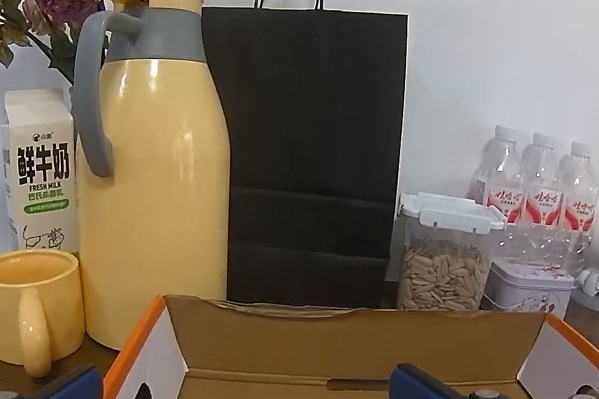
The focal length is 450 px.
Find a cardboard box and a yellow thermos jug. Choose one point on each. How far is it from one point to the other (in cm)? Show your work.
Cardboard box: pixel (248, 396), depth ≈ 33.3 cm
Yellow thermos jug: pixel (154, 157), depth ≈ 33.9 cm
Difference across the image ≈ 19.8 cm
Depth difference = 33.9 - 33.3 = 0.6 cm
Total distance = √(difference across the image² + depth difference²) = √(19.8² + 0.6²) = 19.8 cm
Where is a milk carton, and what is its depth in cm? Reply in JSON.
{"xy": [37, 130], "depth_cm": 42.5}
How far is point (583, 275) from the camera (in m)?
0.533
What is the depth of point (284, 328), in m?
0.339
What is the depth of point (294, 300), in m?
0.506
